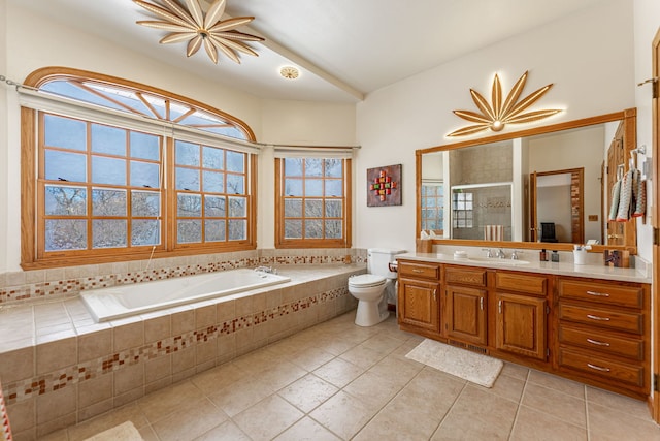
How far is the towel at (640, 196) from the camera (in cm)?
177.7
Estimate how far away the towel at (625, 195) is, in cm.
180.2
